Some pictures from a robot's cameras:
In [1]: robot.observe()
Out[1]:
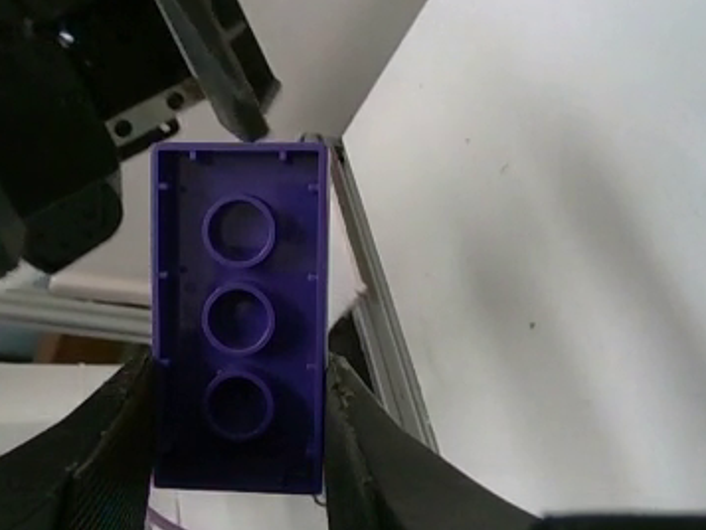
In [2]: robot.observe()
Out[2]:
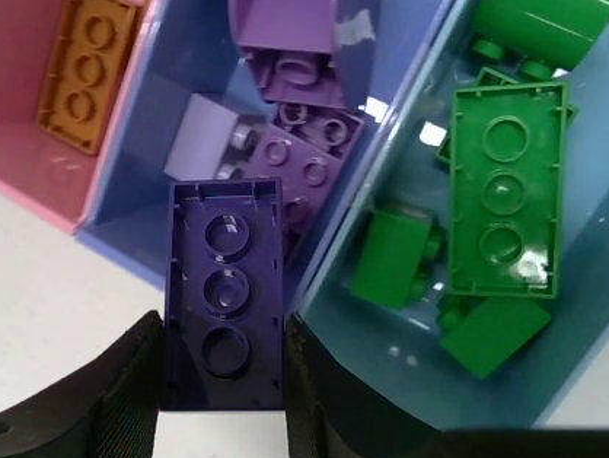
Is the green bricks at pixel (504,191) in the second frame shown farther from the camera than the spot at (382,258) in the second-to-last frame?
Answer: no
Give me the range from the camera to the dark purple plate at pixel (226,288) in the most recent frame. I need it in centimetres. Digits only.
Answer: 15.0
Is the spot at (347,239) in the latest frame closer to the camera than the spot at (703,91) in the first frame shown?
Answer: yes
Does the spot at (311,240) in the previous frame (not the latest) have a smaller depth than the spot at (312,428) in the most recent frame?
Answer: no
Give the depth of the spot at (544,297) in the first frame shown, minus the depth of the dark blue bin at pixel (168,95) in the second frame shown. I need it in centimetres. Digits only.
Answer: 30.8
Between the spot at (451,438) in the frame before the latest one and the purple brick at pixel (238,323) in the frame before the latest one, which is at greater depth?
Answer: spot at (451,438) in the frame before the latest one
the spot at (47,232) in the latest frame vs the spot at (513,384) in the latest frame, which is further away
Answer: spot at (47,232) in the latest frame
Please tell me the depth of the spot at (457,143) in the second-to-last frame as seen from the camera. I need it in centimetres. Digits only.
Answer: 60.4
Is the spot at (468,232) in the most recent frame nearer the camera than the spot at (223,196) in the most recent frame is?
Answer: no
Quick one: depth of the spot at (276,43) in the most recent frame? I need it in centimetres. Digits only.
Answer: 17.2
